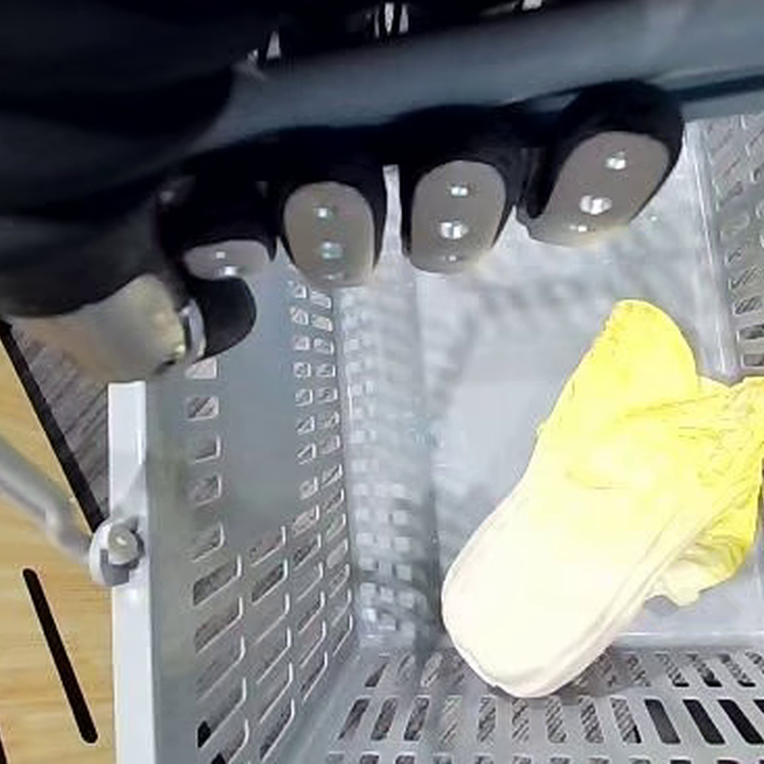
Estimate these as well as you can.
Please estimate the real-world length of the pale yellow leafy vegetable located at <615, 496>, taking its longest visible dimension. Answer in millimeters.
about 167 mm
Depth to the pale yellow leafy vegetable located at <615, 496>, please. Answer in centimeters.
about 27.9 cm
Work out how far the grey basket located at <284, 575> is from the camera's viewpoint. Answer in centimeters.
about 27.2 cm
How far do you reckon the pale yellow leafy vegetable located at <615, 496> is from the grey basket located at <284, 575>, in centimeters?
about 14.9 cm
